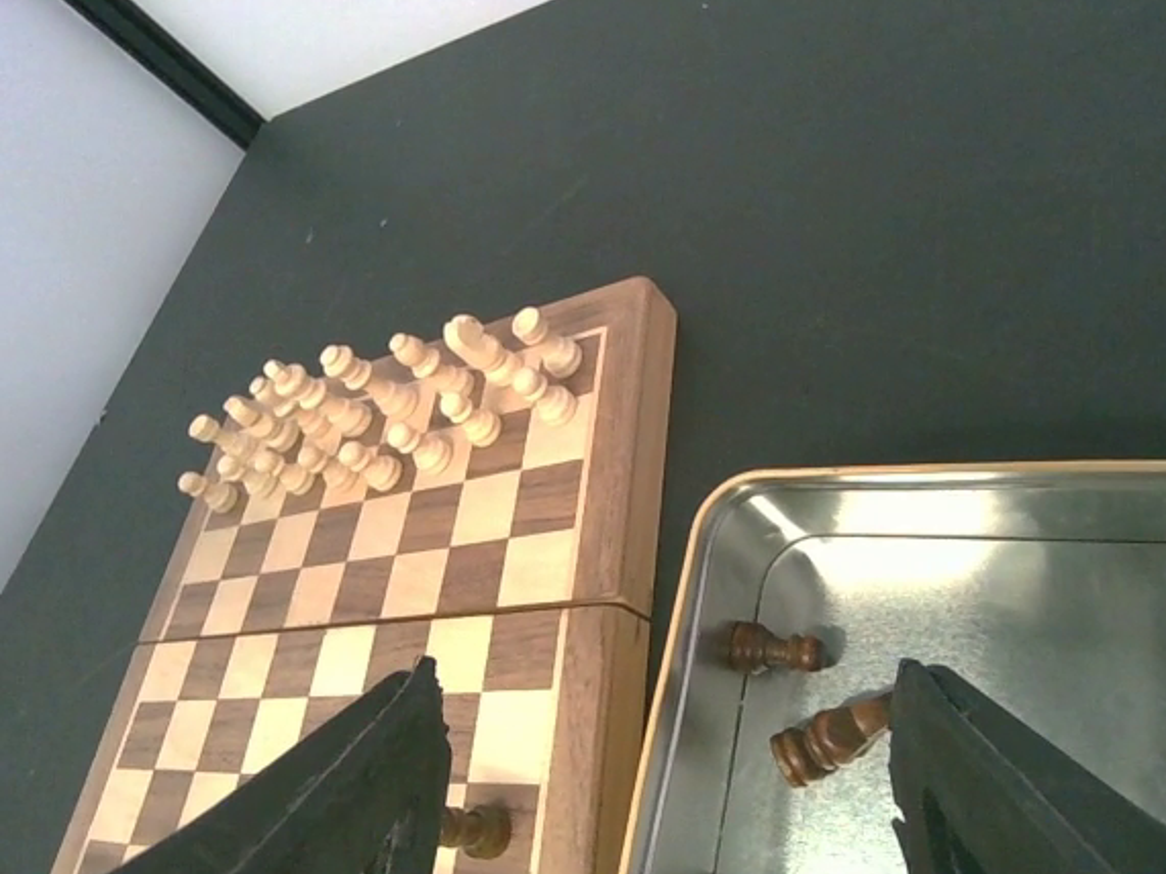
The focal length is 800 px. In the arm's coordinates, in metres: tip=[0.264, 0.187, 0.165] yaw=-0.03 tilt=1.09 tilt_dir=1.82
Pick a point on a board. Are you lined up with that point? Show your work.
Board: at (501, 564)
Going straight down, the gripper lands at: (944, 839)
Gap right in the image ≈ -0.142 m
Gap up in the image ≈ 0.099 m
Image right, in the arm's axes = (cos(yaw), sin(yaw)) = (cos(-0.03), sin(-0.03)) = (1.000, -0.030)
Image up, in the arm's axes = (-sin(yaw), cos(yaw)) = (0.030, 1.000)
Move = gap right × image right + gap up × image up = -0.142 × (1.000, -0.030) + 0.099 × (0.030, 1.000) = (-0.139, 0.103) m
Target = tip + move = (0.264, 0.187) + (-0.139, 0.103) = (0.125, 0.290) m
Length of the move = √((-0.139)² + 0.103²) = 0.173 m
Lined up (within 0.02 m)? 0.173 ≥ 0.02, so no
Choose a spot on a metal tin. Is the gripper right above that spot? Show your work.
Metal tin: at (1118, 599)
Going straight down, the gripper lands at: (944, 839)
Gap right in the image ≈ 0.056 m
Gap up in the image ≈ 0.056 m
Image right, in the arm's axes = (cos(yaw), sin(yaw)) = (cos(-0.03), sin(-0.03)) = (1.000, -0.030)
Image up, in the arm's axes = (-sin(yaw), cos(yaw)) = (0.030, 1.000)
Move = gap right × image right + gap up × image up = 0.056 × (1.000, -0.030) + 0.056 × (0.030, 1.000) = (0.058, 0.054) m
Target = tip + move = (0.264, 0.187) + (0.058, 0.054) = (0.322, 0.241) m
Length of the move = √(0.058² + 0.054²) = 0.079 m
Lined up (within 0.02 m)? 0.079 ≥ 0.02, so no
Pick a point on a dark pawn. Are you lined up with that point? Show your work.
Dark pawn: at (756, 650)
Going straight down, the gripper lands at: (944, 839)
Gap right in the image ≈ -0.044 m
Gap up in the image ≈ 0.054 m
Image right, in the arm's axes = (cos(yaw), sin(yaw)) = (cos(-0.03), sin(-0.03)) = (1.000, -0.030)
Image up, in the arm's axes = (-sin(yaw), cos(yaw)) = (0.030, 1.000)
Move = gap right × image right + gap up × image up = -0.044 × (1.000, -0.030) + 0.054 × (0.030, 1.000) = (-0.042, 0.055) m
Target = tip + move = (0.264, 0.187) + (-0.042, 0.055) = (0.222, 0.242) m
Length of the move = √((-0.042)² + 0.055²) = 0.069 m
Lined up (within 0.02 m)? 0.069 ≥ 0.02, so no
